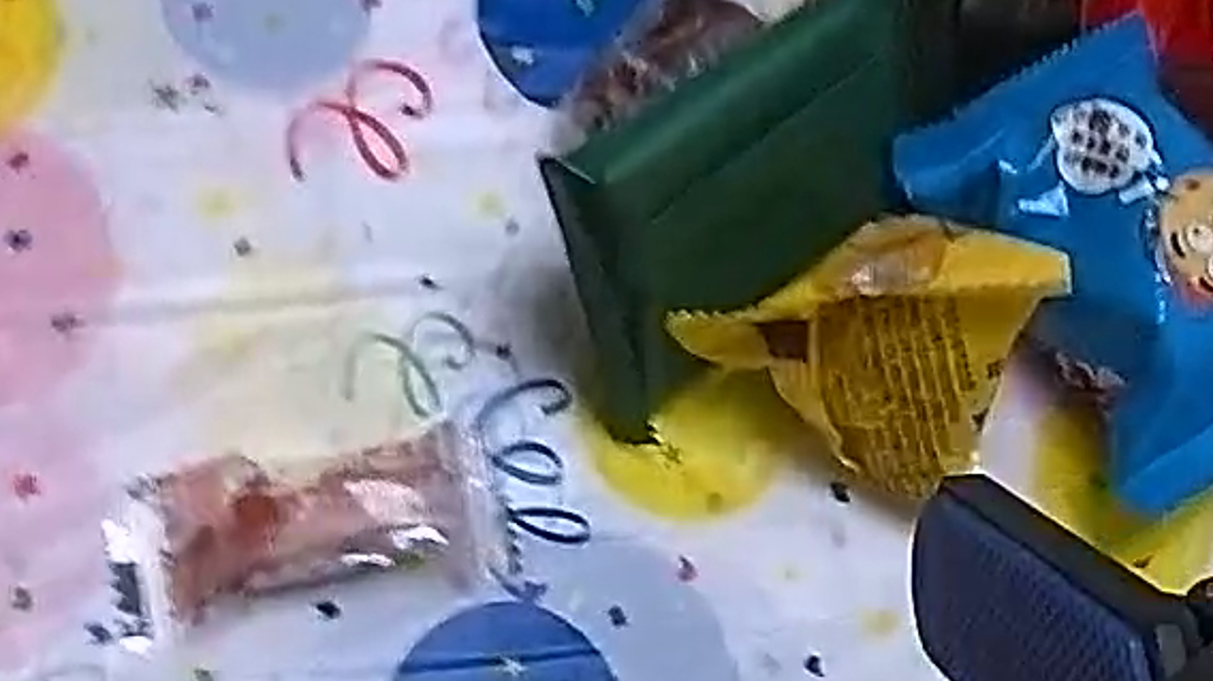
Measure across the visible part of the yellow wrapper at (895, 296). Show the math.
Real size ≈ 3.9 cm
Opposite edges: (799, 419), (953, 224)
Apparent size = √((953 - 799)² + (419 - 224)²) = 248 px
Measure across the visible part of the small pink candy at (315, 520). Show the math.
Real size ≈ 5.0 cm
Opposite edges: (162, 544), (487, 494)
Apparent size = √((487 - 162)² + (544 - 494)²) = 329 px
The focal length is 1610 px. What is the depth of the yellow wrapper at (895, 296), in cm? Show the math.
Distance = focal length × real size / apparent size = 1610 × 3.9 / 248 = 25.3 cm
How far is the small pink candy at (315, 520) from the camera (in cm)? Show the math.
Distance = focal length × real size / apparent size = 1610 × 5.0 / 329 = 24.5 cm
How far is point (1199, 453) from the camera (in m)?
0.237
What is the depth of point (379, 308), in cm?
26.4
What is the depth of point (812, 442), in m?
0.257
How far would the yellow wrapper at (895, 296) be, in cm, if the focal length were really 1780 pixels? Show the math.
Distance = focal length × real size / apparent size = 1780 × 3.9 / 248 = 28.0 cm
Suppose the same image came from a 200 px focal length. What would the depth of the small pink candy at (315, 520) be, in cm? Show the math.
Distance = focal length × real size / apparent size = 200 × 5.0 / 329 = 3.0 cm
